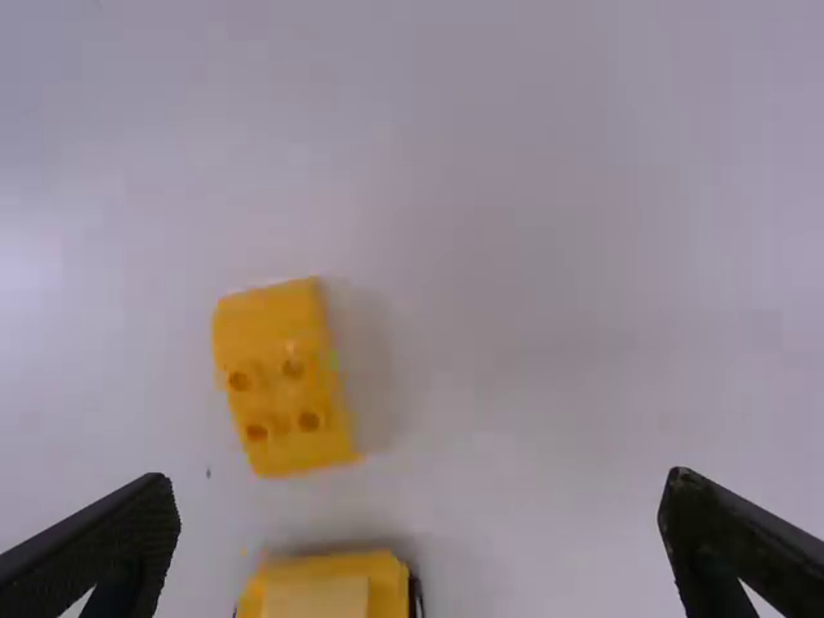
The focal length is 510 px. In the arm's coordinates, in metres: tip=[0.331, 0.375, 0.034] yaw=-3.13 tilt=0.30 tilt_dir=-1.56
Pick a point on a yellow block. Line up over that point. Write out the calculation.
Yellow block: pixel (276, 359)
Going straight down, the gripper lands at: (417, 391)
Gap right in the picture ≈ -0.039 m
Gap up in the picture ≈ 0.017 m
Picture right, in the arm's axes = (cos(yaw), sin(yaw)) = (cos(-3.13), sin(-3.13)) = (-1.000, -0.012)
Picture up, in the arm's axes = (-sin(yaw), cos(yaw)) = (0.012, -1.000)
Move = gap right × picture right + gap up × picture up = -0.039 × (-1.000, -0.012) + 0.017 × (0.012, -1.000) = (0.039, -0.017) m
Goal = tip + move = (0.331, 0.375) + (0.039, -0.017) = (0.370, 0.358) m
Distance to move = √(0.039² + (-0.017)²) = 0.043 m
Lined up to begin with (within 0.02 m)? 0.043 ≥ 0.02, so no
